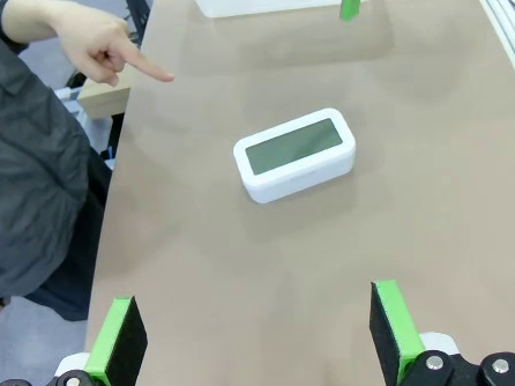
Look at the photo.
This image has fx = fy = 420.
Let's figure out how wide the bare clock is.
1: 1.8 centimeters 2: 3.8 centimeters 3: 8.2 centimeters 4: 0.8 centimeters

3

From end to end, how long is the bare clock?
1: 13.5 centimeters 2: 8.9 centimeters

1

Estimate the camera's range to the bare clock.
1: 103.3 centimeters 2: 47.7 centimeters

2

